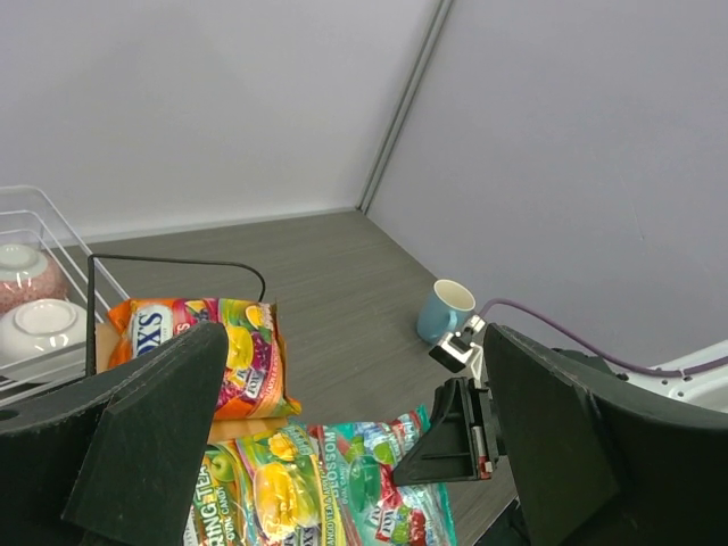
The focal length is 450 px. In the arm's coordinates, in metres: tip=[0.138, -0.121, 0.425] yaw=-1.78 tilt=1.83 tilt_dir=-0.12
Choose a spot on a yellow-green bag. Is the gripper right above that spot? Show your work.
Yellow-green bag: at (256, 495)
Spot straight below the gripper: below the image
Gap right in the image: about 0.000 m
Gap up in the image: about 0.057 m
Image right, in the arm's axes = (cos(yaw), sin(yaw)) = (cos(-1.78), sin(-1.78)) = (-0.208, -0.978)
Image up, in the arm's axes = (-sin(yaw), cos(yaw)) = (0.978, -0.208)
Move = gap right * image right + gap up * image up = 0.000 * (-0.208, -0.978) + 0.057 * (0.978, -0.208) = (0.056, -0.012) m
Goal = tip + move = (0.138, -0.121) + (0.056, -0.012) = (0.194, -0.133) m
Distance to move = sqrt(0.056^2 + (-0.012)^2) = 0.057 m
Lined up (within 0.02 m)? 0.057 >= 0.02, so no
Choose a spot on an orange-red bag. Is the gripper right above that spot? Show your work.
Orange-red bag: at (256, 354)
Spot straight below the gripper: below the image
Gap right in the image: about -0.025 m
Gap up in the image: about 0.183 m
Image right, in the arm's axes = (cos(yaw), sin(yaw)) = (cos(-1.78), sin(-1.78)) = (-0.208, -0.978)
Image up, in the arm's axes = (-sin(yaw), cos(yaw)) = (0.978, -0.208)
Move = gap right * image right + gap up * image up = -0.025 * (-0.208, -0.978) + 0.183 * (0.978, -0.208) = (0.184, -0.014) m
Goal = tip + move = (0.138, -0.121) + (0.184, -0.014) = (0.322, -0.135) m
Distance to move = sqrt(0.184^2 + (-0.014)^2) = 0.185 m
Lined up (within 0.02 m)? 0.185 >= 0.02, so no
